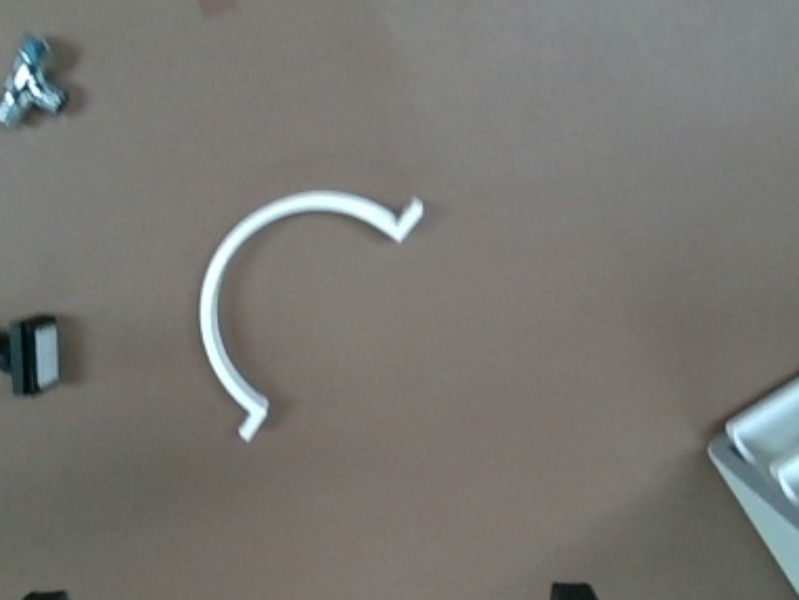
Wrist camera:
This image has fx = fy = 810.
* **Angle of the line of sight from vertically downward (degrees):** 11
